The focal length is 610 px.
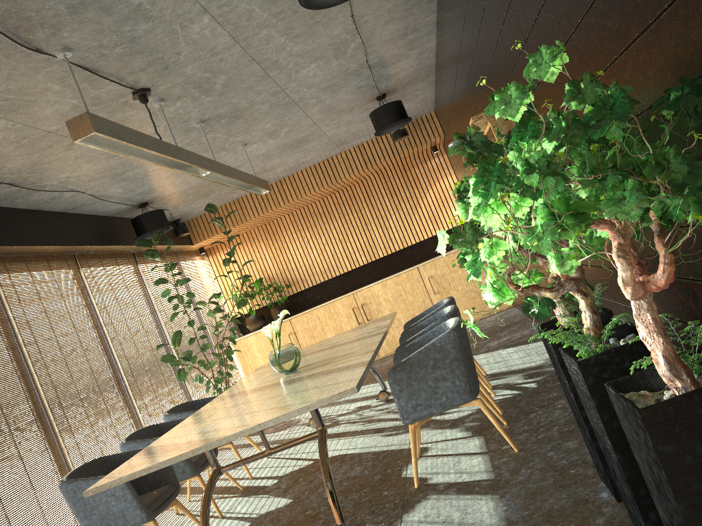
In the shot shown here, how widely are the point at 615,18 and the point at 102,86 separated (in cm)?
363

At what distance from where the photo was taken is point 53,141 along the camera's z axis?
503cm

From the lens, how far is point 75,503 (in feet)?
14.9

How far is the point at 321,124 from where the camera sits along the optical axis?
788cm

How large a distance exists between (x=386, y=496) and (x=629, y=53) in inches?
129

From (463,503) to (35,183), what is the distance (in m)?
4.81

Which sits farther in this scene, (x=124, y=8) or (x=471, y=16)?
(x=471, y=16)

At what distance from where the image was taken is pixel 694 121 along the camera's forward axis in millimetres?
1771

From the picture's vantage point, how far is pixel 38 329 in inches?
245

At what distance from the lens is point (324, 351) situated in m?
6.07

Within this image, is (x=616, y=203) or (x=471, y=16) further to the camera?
(x=471, y=16)

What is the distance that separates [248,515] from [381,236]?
6781 mm

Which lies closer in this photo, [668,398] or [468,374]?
[668,398]

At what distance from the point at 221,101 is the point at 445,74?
2638mm

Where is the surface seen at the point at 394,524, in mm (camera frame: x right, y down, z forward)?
(268, 1615, 3744)

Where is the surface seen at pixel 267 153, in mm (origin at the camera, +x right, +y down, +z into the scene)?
(-1131, -1482, 8188)

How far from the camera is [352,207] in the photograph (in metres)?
11.2

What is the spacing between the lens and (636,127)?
2.28 metres

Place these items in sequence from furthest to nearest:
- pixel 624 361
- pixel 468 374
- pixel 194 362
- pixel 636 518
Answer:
pixel 194 362, pixel 468 374, pixel 636 518, pixel 624 361

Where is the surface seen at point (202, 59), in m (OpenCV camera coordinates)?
(-1.14, -1.56, 4.67)

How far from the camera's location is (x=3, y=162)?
5.04 meters

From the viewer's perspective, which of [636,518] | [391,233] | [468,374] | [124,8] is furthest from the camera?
[391,233]

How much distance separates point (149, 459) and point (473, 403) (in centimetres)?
220
